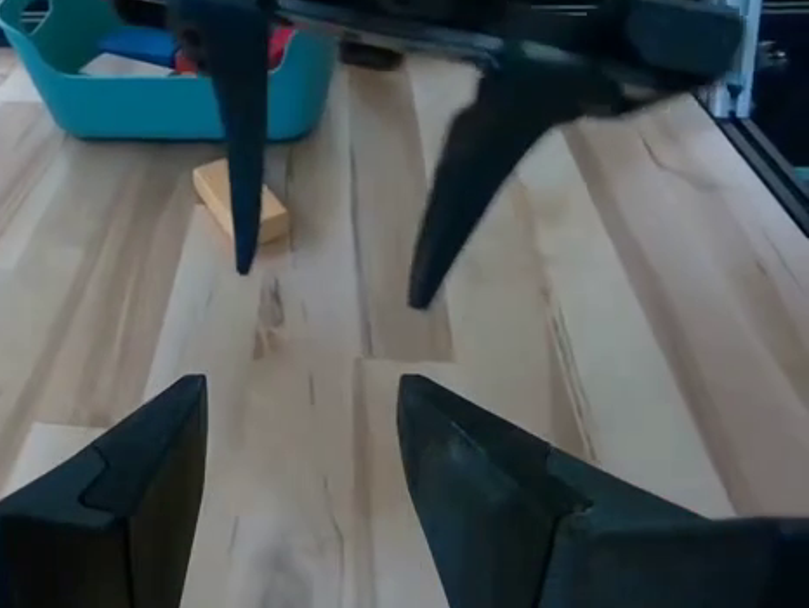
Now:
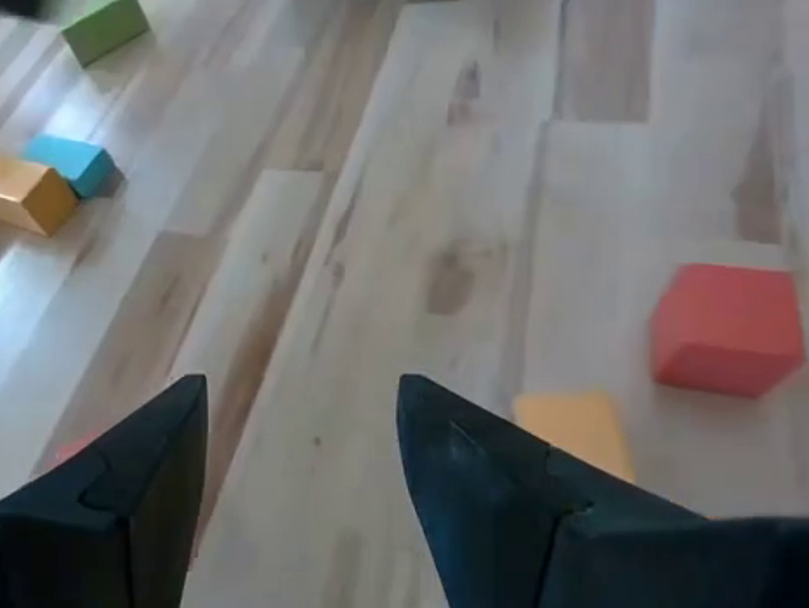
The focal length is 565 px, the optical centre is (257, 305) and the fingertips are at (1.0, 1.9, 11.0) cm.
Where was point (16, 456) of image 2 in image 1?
out of view
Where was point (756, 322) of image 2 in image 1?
out of view
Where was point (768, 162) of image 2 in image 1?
[569, 409]
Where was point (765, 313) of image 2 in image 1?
out of view
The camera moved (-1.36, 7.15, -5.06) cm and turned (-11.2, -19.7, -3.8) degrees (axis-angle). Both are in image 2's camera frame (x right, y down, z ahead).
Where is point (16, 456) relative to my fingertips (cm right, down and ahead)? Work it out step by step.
Match in image 1: out of view, so can't triangulate
Depth ~ 25.4 cm
Right of the camera = (x - centre x) * depth / focal length = (16 - 257) * 25.4 / 565 = -10.8 cm
Down from the camera = (y - centre y) * depth / focal length = (456 - 305) * 25.4 / 565 = 6.8 cm
Offset = (right, down, depth) - fingertips = (-10.8, 6.8, 25.4) - (1.0, 1.9, 11.0) = (-11.8, 4.9, 14.4) cm
Between the fingers? no
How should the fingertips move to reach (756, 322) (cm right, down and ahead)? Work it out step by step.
Match in image 1: out of view, so can't triangulate
Depth ~ 16.7 cm
Right of the camera ~ 15.0 cm
Down from the camera ~ 0.5 cm
Offset = (right, down, depth) - fingertips = (15.0, 0.5, 16.7) - (1.0, 1.9, 11.0) = (14.0, -1.4, 5.7) cm
Between the fingers? no
